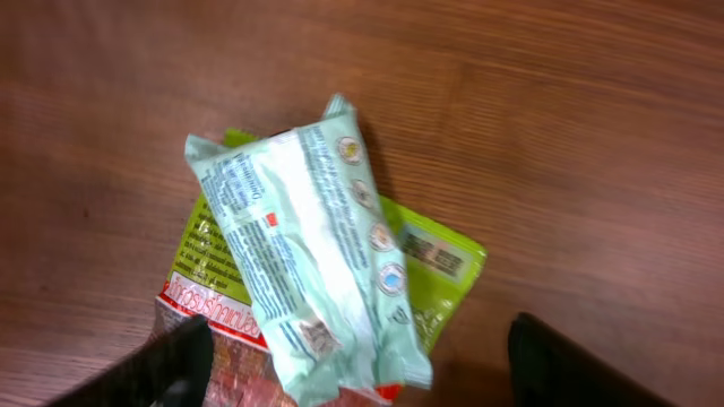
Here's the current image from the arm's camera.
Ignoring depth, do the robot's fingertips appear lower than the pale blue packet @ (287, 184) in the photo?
yes
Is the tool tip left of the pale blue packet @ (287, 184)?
no
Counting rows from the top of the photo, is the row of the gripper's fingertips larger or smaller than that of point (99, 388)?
smaller
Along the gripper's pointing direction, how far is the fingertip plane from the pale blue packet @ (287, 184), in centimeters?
~6.7 centimeters
